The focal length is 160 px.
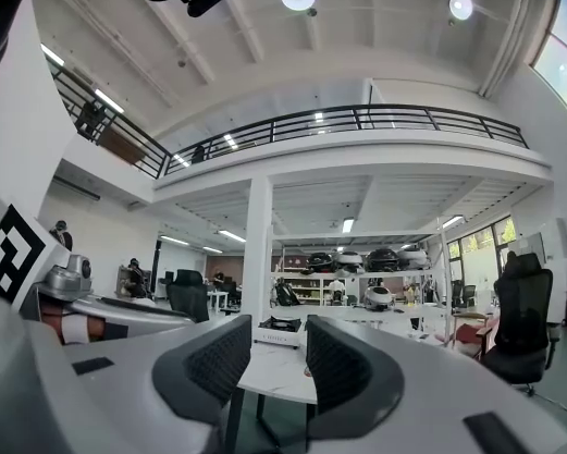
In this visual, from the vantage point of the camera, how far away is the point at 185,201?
10.576ft

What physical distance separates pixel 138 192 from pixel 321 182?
129.65 inches

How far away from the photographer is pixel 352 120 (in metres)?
2.294

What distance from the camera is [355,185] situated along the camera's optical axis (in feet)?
8.356

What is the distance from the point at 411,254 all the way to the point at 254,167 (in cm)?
212.7

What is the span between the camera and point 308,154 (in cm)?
194.8

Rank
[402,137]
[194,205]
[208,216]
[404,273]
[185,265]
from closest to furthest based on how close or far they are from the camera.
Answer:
[404,273]
[402,137]
[194,205]
[208,216]
[185,265]

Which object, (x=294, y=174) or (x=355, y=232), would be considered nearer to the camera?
(x=355, y=232)

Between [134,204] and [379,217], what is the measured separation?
5.841 meters

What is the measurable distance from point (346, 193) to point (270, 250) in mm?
1797

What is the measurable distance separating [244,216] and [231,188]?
1.568 meters

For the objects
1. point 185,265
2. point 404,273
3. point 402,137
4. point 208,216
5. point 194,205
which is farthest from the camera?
point 185,265

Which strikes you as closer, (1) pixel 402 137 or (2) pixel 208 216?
(1) pixel 402 137

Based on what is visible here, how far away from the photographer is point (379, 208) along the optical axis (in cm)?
320.9

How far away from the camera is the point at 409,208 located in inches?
121.46

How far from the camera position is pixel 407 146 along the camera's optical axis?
1.630 metres

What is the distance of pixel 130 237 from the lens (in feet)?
10.309

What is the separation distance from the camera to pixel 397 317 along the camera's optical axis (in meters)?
1.234

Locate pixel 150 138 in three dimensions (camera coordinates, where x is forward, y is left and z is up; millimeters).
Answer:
(2704, 2798, 1930)

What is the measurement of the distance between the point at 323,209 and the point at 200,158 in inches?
106.48

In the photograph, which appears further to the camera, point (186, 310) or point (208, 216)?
point (208, 216)

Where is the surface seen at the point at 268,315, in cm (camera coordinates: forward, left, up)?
(162.0, 15.9, -94.4)

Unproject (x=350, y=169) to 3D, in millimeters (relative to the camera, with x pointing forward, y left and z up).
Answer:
(1823, -790, 680)
